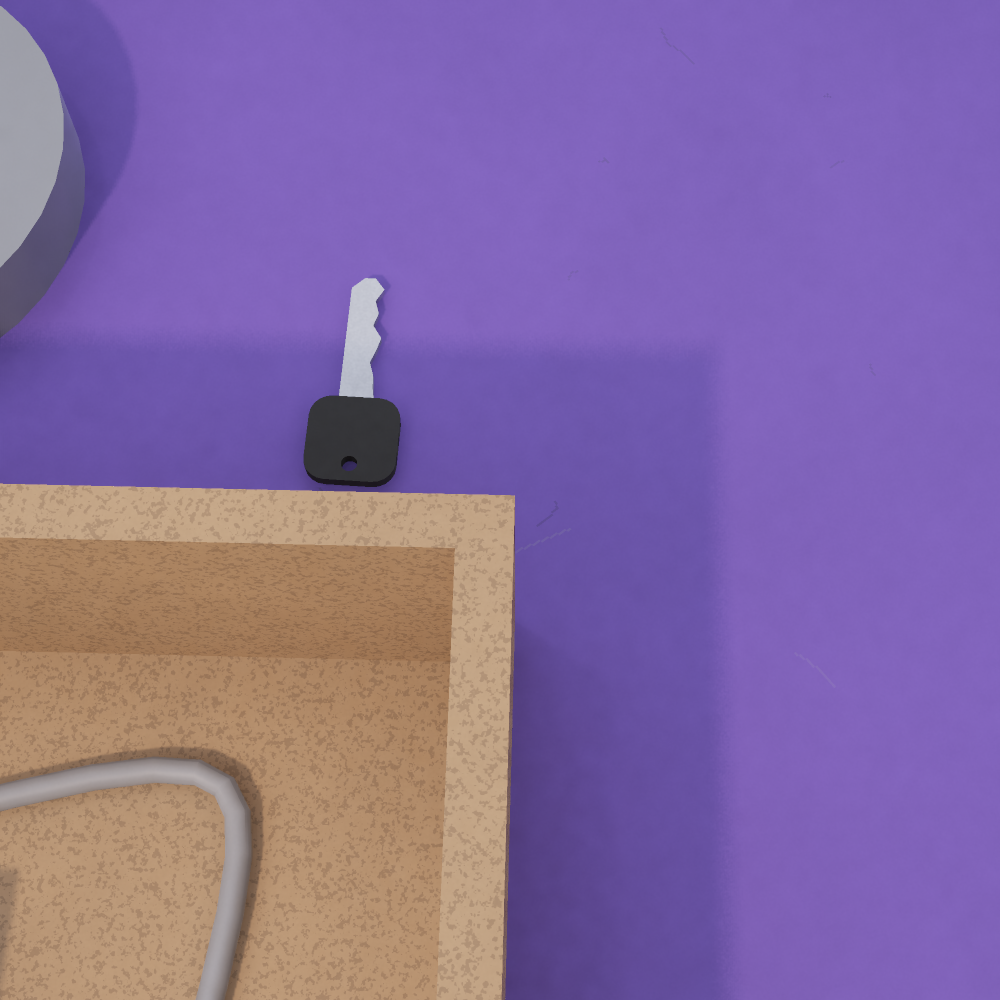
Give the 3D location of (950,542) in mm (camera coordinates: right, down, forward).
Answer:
(108, 10, 426)

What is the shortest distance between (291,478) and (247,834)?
0.293 ft

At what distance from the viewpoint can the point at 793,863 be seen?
39.6 cm

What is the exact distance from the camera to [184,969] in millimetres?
385

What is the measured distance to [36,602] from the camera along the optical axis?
382mm

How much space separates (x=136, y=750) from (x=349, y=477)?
8.2 centimetres

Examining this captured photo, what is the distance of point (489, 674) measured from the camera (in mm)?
335

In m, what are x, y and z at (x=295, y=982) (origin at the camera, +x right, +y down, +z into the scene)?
(-0.044, 0.104, 0.384)

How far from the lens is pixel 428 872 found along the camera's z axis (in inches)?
15.47

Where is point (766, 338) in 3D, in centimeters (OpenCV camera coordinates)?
(6.7, -4.1, 44.8)

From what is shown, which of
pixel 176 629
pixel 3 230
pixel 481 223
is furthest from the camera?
pixel 481 223

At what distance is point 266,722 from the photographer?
40.7 centimetres

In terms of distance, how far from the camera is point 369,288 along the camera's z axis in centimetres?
45.1

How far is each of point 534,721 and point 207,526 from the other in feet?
0.330

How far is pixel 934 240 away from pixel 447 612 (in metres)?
0.172

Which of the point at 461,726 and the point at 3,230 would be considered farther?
the point at 3,230

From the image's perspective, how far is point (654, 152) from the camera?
1.540 ft

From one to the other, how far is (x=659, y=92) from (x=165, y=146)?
0.434 ft

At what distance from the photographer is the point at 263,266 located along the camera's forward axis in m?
0.457

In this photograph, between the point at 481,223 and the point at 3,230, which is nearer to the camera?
the point at 3,230

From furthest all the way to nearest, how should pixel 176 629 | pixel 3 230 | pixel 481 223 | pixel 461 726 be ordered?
pixel 481 223, pixel 3 230, pixel 176 629, pixel 461 726

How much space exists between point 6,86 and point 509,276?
0.136 metres
